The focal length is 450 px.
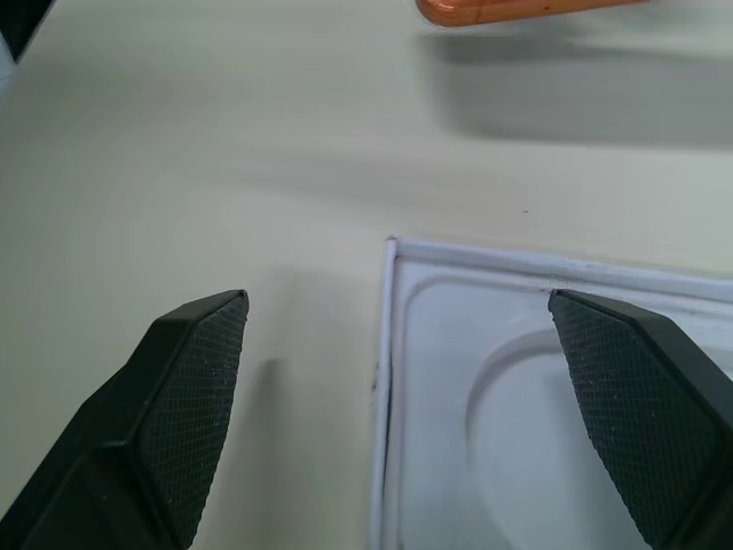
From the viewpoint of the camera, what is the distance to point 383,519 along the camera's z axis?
109mm

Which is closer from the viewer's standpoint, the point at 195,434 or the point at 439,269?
the point at 195,434

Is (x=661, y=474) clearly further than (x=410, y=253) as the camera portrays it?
No

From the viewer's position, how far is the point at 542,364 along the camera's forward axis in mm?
133

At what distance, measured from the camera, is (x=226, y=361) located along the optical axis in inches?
3.45

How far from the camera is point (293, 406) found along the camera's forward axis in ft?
0.41

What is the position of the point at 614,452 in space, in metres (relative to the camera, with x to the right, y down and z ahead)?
(0.043, 0.030, 0.076)

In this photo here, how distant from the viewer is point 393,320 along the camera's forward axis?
0.14 m

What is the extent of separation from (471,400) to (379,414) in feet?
0.09

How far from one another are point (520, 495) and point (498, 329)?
4.6 cm

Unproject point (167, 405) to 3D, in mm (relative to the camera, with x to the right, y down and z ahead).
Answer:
(-27, 18, 62)

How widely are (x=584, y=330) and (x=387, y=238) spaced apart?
77 millimetres

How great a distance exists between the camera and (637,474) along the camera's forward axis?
0.231 ft

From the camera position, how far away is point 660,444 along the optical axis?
6.5cm

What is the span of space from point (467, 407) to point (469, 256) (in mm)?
50

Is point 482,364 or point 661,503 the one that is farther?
point 482,364

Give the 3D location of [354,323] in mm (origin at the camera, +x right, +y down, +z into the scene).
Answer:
(-2, 15, 137)

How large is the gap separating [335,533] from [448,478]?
0.03 metres

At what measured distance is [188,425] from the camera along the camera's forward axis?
0.224ft

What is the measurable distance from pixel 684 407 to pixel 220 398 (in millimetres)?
74

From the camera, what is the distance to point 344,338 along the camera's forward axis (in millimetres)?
135
